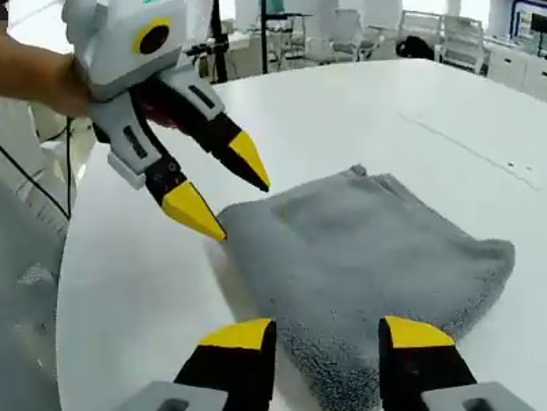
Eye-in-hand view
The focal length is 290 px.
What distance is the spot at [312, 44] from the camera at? 3034 mm
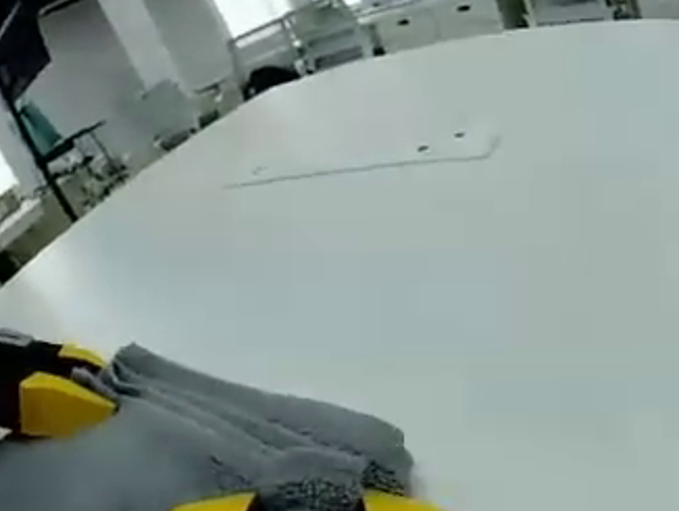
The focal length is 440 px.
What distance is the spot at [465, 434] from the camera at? 136 mm
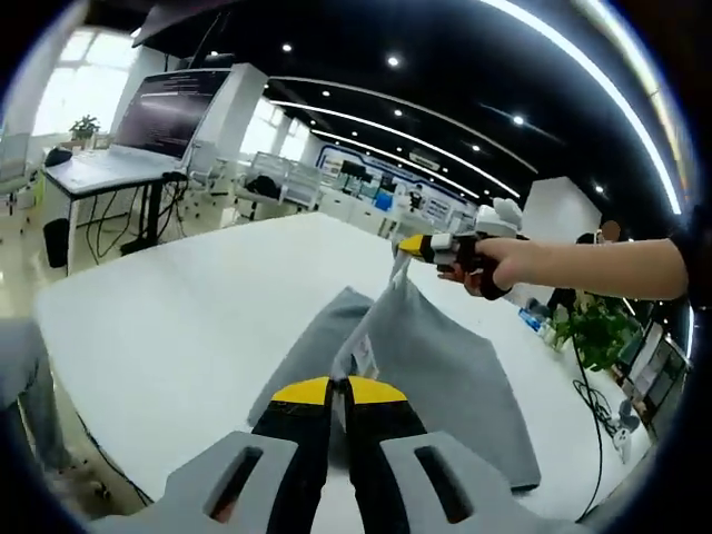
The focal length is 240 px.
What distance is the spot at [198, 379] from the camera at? 164 mm
